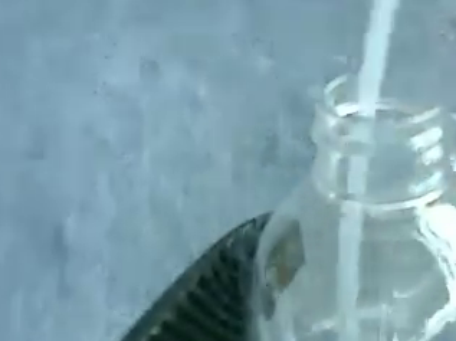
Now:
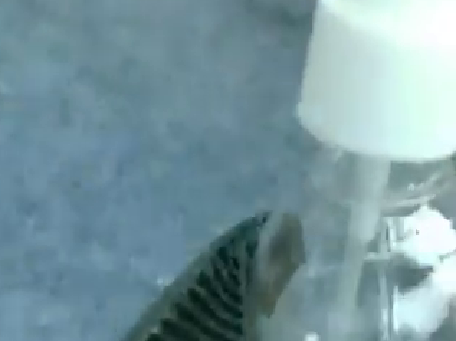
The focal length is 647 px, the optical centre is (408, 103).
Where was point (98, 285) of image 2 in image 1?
[253, 76]
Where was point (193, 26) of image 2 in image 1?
out of view
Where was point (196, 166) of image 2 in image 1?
[360, 13]
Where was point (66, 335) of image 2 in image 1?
[215, 106]
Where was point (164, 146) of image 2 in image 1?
out of view
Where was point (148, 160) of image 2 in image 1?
out of view
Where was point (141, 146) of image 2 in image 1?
out of view
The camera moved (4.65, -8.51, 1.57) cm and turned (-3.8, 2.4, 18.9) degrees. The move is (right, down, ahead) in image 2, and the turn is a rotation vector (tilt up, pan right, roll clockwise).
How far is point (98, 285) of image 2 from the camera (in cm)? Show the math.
Same point in image 1: (253, 76)
Lens distortion: small
Corrected for the turn = (253, 76) rotated by (3.8, -2.4, -18.9) degrees = (217, 90)
Parallax in y = 90 - 285 = -195 px
Pixels from centre = 90 - 103 = -13 px
Depth = (focal length * move down - pixels from centre * move ahead) / parallax = (647 * (-8.51) - (-13) * 1.57) / (-195) = (-5505.97 - (-20.41)) / (-195) = -5485.56 / (-195) = 28.1 cm
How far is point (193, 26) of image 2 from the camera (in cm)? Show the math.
Same point in image 1: out of view, so can't triangulate
Estimated depth: about 35.4 cm
